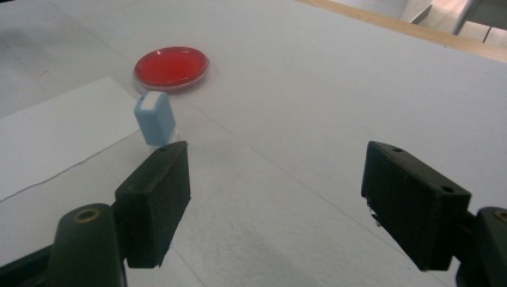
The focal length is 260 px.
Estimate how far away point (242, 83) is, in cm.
27.8
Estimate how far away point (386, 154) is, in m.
0.09
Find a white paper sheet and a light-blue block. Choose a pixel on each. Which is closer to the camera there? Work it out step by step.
White paper sheet: at (59, 132), depth ~ 22.9 cm
Light-blue block: at (152, 111), depth ~ 15.4 cm
Compare the depths: 15.4 < 22.9
Closer to the camera: light-blue block
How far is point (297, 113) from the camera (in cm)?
24.4
